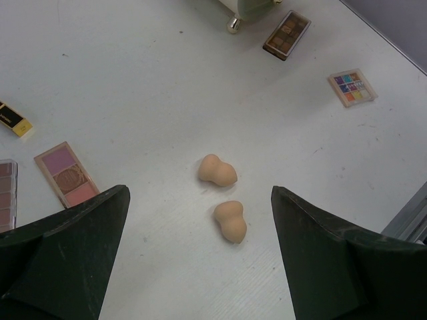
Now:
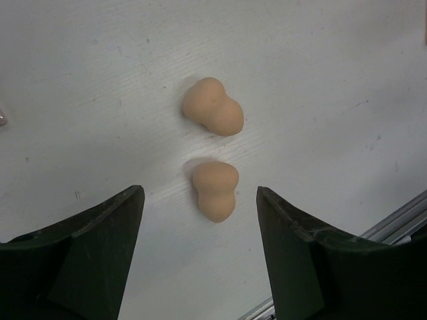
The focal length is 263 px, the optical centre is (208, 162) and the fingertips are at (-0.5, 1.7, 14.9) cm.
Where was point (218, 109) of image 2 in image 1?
[217, 168]
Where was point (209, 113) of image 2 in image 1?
[212, 170]
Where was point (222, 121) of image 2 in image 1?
[222, 174]
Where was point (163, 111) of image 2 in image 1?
[187, 181]
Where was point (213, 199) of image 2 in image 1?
[229, 222]
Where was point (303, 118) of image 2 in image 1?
[279, 167]
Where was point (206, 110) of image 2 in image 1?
[210, 169]
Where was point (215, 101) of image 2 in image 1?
[213, 163]
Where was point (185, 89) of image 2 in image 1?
[198, 166]
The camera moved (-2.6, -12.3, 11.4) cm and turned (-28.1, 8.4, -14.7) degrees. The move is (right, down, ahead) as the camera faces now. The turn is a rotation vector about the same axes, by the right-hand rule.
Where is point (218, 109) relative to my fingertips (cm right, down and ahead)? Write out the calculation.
Same point in image 1: (217, 168)
Lens distortion: small
Corrected for the turn = (217, 168) rotated by (28.1, -8.4, 14.7) degrees = (193, 27)
Disparity in y = 27 − 109 = -82 px
Pixels from centre = 27 − 162 = -135 px
Depth = (focal length × move down − pixels from centre × move ahead) ÷ disparity = (263 × (-12.3) − (-135) × 11.4) ÷ (-82) = (-3234.9 − (-1539)) ÷ (-82) = -1695.9 ÷ (-82) = 20.7 cm
Right of the camera = (x − centre x) × depth ÷ focal length = (218 − 208) × 20.7 ÷ 263 = 0.8 cm
Down from the camera = (y − centre y) × depth ÷ focal length = (109 − 162) × 20.7 ÷ 263 = -4.2 cm
From the fingertips = (right, down, depth) − fingertips = (0.8, -4.2, 20.7) − (-0.5, 1.7, 14.9) = (1.3, -5.9, 5.8) cm
If I closed now, would that point be between the fingertips? no
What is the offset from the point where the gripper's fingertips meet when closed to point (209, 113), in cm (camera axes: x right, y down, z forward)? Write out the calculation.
Same point in image 1: (212, 170)
Lens distortion: small
Corrected for the turn = (212, 170) rotated by (28.1, -8.4, 14.7) degrees = (187, 28)
Disparity in y = 28 − 113 = -85 px
Pixels from centre = 28 − 162 = -134 px
Depth = (focal length × move down − pixels from centre × move ahead) ÷ disparity = (263 × (-12.3) − (-134) × 11.4) ÷ (-85) = (-3234.9 − (-1527.6)) ÷ (-85) = -1707.3 ÷ (-85) = 20.1 cm
Right of the camera = (x − centre x) × depth ÷ focal length = (209 − 208) × 20.1 ÷ 263 = 0.1 cm
Down from the camera = (y − centre y) × depth ÷ focal length = (113 − 162) × 20.1 ÷ 263 = -3.7 cm
From the fingertips = (right, down, depth) − fingertips = (0.1, -3.7, 20.1) − (-0.5, 1.7, 14.9) = (0.6, -5.4, 5.2) cm
If I closed now, would that point be between the fingertips? no
